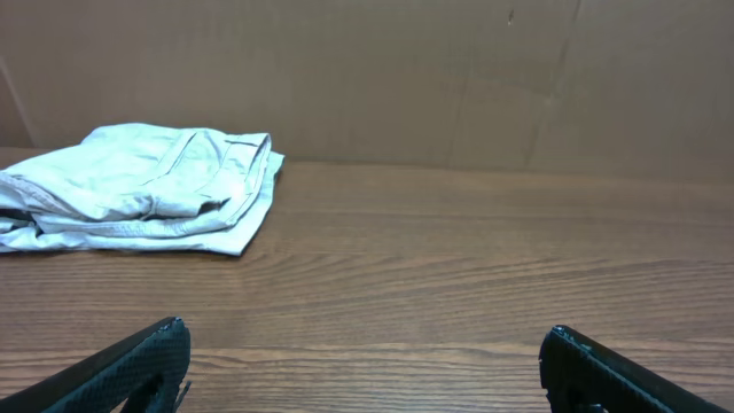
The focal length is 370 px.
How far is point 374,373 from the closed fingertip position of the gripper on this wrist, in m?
0.209

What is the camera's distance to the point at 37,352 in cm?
27.0

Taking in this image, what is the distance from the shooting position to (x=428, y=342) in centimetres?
31.3

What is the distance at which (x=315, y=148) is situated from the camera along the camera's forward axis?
2.026ft

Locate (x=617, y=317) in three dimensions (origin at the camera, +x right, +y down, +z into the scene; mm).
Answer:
(243, 107, 359)

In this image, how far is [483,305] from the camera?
0.358 m

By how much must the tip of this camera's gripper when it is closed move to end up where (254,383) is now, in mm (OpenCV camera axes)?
(-81, 92, 170)

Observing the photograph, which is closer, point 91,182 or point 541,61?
point 91,182

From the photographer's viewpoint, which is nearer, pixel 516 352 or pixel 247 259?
pixel 516 352

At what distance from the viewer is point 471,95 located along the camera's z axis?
588 millimetres

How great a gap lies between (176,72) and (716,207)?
0.878 meters

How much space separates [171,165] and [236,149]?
0.085 metres

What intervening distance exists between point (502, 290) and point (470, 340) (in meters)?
0.082

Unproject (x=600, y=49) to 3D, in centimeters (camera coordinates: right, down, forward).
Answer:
(35.7, -24.2, 56.5)

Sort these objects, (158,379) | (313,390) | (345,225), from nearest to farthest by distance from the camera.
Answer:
1. (158,379)
2. (313,390)
3. (345,225)

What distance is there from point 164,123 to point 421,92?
1.333 ft

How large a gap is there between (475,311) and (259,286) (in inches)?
8.04

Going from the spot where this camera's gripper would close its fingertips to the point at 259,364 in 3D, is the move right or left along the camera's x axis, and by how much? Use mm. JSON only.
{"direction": "left", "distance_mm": 81}

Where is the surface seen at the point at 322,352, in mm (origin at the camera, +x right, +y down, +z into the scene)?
(-36, 115, 294)

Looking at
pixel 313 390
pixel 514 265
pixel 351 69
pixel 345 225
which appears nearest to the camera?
pixel 313 390

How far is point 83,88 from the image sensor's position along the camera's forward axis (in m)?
0.548

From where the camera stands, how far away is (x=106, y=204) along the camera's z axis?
379 millimetres

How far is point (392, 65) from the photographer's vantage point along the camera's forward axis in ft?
1.829

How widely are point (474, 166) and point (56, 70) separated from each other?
0.660 m

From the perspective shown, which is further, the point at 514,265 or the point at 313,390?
the point at 514,265

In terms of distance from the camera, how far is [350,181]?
562 mm

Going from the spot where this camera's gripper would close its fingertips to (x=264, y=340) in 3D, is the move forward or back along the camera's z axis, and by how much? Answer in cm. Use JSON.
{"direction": "forward", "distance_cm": 20.4}
